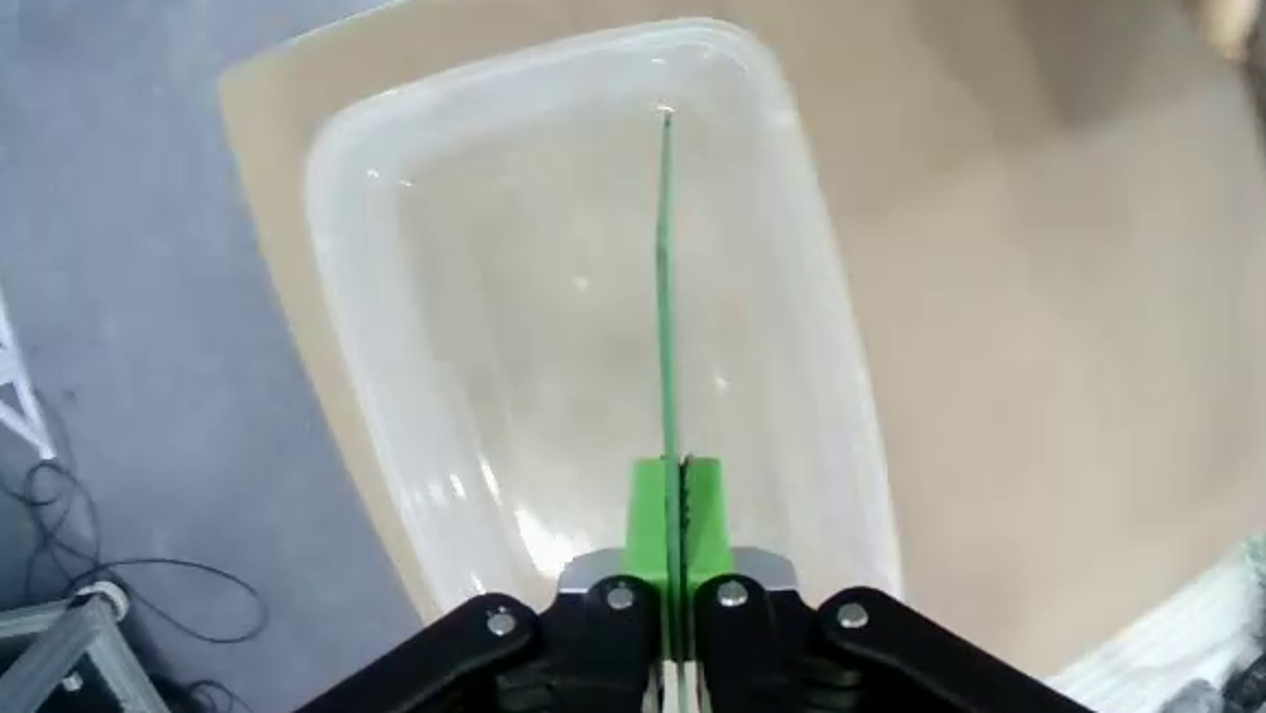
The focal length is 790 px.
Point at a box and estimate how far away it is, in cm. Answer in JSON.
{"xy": [447, 322], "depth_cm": 40.7}
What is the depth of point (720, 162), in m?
0.425
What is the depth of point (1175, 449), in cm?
52.1
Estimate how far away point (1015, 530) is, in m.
0.494
